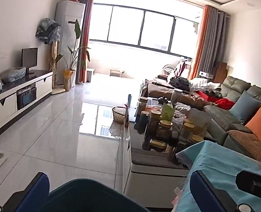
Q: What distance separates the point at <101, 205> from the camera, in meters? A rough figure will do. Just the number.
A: 0.3
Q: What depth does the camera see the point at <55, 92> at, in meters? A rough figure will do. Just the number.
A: 2.8
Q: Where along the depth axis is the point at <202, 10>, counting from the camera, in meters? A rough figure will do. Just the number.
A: 3.4
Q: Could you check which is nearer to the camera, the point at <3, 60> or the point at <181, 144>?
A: point at <181, 144>
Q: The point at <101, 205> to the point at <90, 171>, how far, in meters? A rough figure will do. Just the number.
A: 1.0
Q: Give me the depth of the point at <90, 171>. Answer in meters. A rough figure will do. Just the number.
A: 1.3
